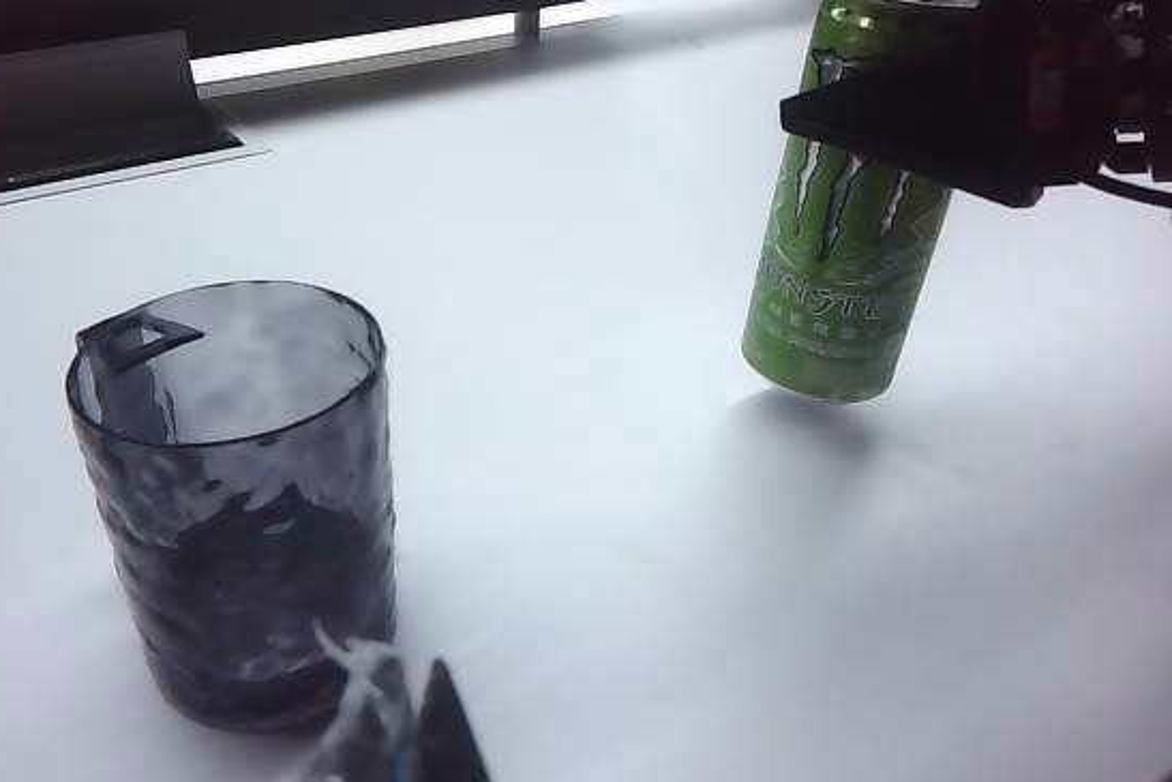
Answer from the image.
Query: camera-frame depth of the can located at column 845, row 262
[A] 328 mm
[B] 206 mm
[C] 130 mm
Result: [A]
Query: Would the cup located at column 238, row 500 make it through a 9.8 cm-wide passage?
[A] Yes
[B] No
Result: [A]
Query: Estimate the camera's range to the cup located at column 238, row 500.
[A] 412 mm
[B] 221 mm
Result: [B]
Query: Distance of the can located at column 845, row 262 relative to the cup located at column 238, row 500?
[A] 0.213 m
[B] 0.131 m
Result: [A]
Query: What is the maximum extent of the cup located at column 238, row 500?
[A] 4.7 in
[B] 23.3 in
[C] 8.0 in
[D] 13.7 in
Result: [A]
